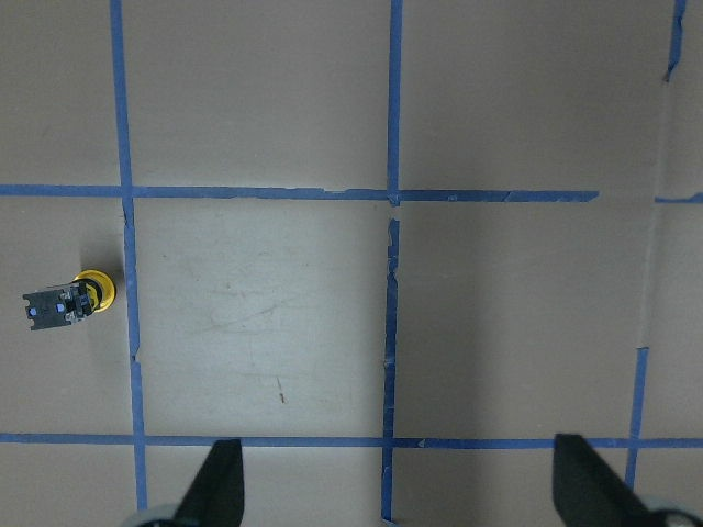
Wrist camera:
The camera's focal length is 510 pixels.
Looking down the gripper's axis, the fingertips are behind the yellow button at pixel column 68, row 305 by 23.8 centimeters.
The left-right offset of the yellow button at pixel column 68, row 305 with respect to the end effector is 23.8 centimeters left.
